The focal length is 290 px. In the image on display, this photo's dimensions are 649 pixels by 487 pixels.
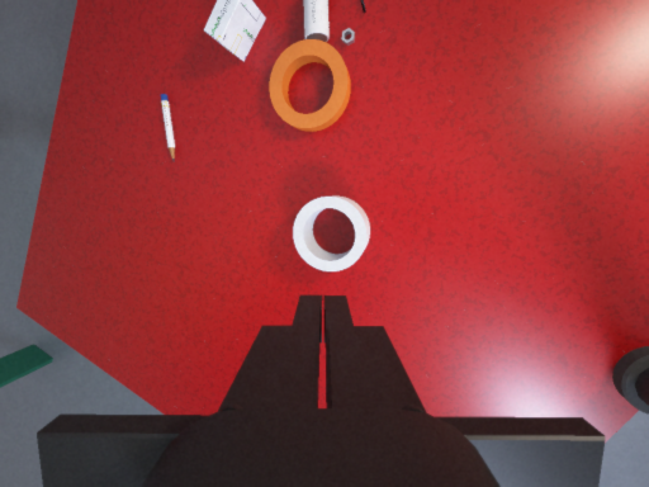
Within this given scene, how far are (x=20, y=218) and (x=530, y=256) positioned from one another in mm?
2223

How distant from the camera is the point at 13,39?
1.360 metres

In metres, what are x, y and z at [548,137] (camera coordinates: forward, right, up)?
(0.369, 0.283, 0.134)

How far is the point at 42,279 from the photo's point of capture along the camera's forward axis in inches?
25.26

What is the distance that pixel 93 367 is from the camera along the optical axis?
1614mm

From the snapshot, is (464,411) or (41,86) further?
(41,86)

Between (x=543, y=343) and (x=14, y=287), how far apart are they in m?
2.419

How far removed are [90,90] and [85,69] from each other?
0.036 meters

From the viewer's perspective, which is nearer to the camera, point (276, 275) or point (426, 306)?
point (426, 306)

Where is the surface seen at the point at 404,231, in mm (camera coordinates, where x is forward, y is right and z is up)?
(432, 119, 18)

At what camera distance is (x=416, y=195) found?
42.0 cm

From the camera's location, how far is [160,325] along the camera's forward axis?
0.581 m

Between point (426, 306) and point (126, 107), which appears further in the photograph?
point (126, 107)

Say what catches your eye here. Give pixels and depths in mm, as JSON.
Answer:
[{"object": "box", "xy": [235, 25], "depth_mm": 391}, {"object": "nut", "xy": [344, 36], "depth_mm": 400}, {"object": "pen", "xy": [167, 124], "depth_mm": 488}, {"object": "battery", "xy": [316, 19], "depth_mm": 382}]

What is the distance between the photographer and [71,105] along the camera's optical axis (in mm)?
541

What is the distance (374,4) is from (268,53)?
16.2 centimetres

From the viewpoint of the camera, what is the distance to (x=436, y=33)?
0.379 m

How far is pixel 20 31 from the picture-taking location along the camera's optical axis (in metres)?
1.341
